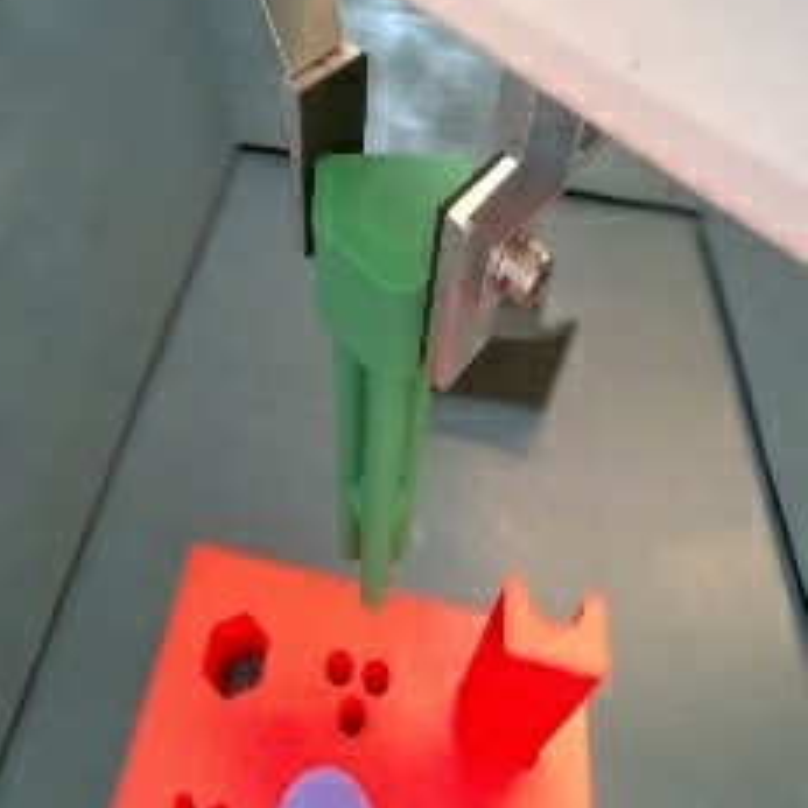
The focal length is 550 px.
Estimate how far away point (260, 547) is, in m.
0.39
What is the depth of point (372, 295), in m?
0.12
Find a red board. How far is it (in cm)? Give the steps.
Position in the image: (376, 697)
Opposite edges: (153, 691), (585, 727)
Apparent size = √((585 - 153)² + (727 - 691)²) = 433 px
Actual size ≈ 22.9 cm
Depth = focal length · actual size / apparent size = 550 · 22.9 / 433 = 29.1 cm
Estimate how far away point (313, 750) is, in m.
0.28
